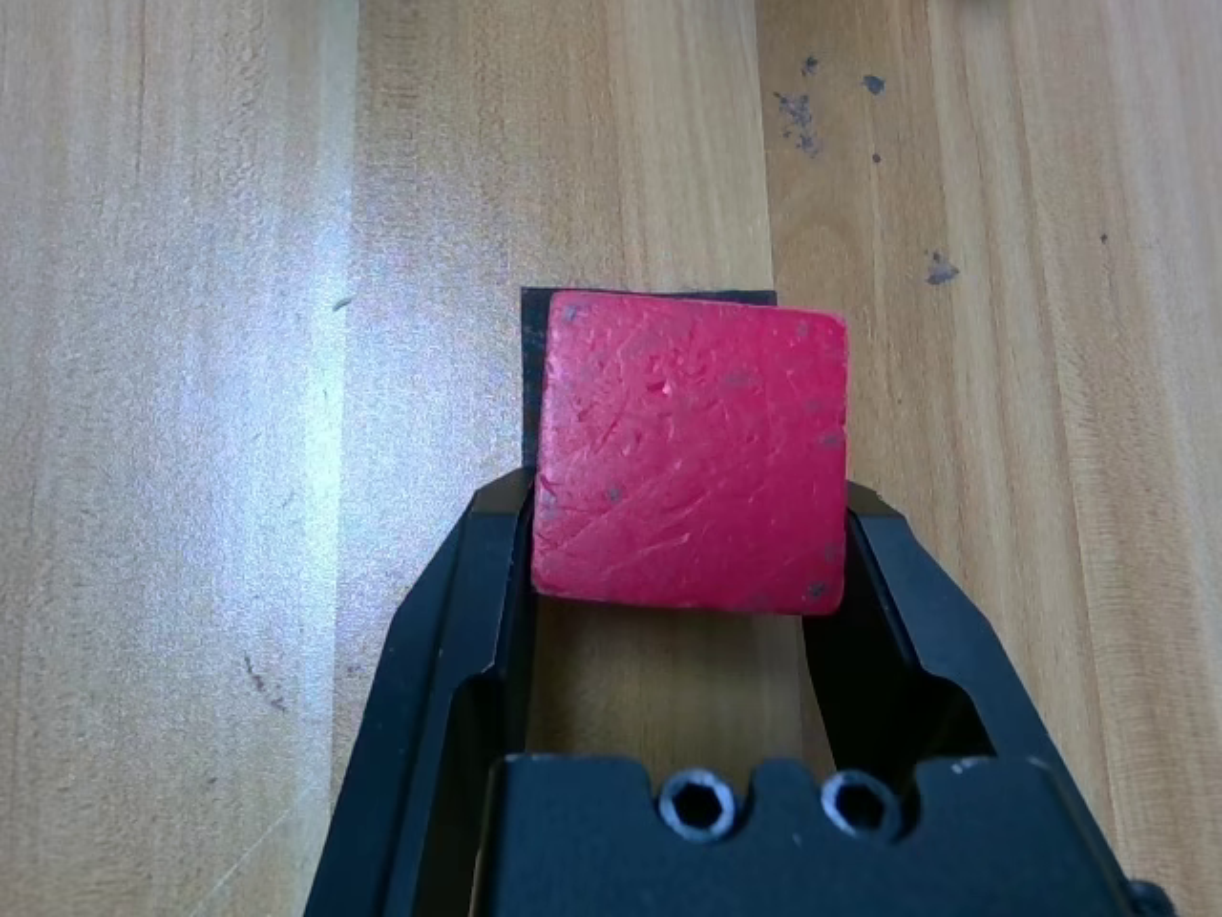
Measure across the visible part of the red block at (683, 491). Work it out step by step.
Physical span ≈ 4.2 cm
Edges: (681, 607), (687, 294)
Span in the image = √((687 − 681)² + (607 − 294)²) = 313 px
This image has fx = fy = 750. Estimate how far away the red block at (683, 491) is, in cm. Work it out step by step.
Distance = focal length × physical span / span in the image = 750 × 4.2 / 313 = 10.1 cm
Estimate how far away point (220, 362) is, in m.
0.130
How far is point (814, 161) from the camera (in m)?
0.152
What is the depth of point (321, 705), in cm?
12.1
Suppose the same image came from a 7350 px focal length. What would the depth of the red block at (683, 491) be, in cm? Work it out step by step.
Distance = focal length × physical span / span in the image = 7350 × 4.2 / 313 = 98.6 cm
